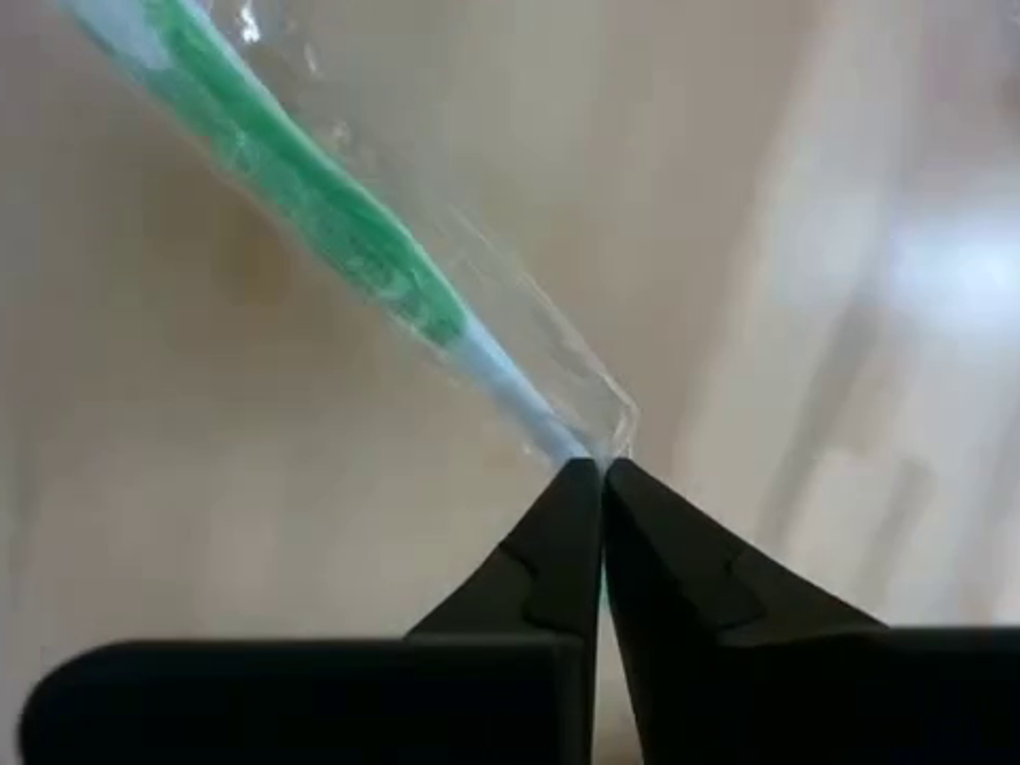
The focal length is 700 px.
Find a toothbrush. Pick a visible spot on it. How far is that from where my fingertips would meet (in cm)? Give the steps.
Where the fingertips would meet: at (613, 496), depth ≈ 10.9 cm
Toothbrush: at (160, 39), depth ≈ 9.4 cm
Forward = object depth − fingertip depth = 9.4 − 10.9 = -1.5 cm
Right of the fingertips ≈ -6.3 cm
Down from the fingertips ≈ -6.5 cm
Total distance = √(forward² + right² + down²) = √((-1.5)² + (-6.3)² + (-6.5)²) = 9.2 cm
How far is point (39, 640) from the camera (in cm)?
11.6
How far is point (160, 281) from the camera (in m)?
0.105
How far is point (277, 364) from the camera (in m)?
0.115
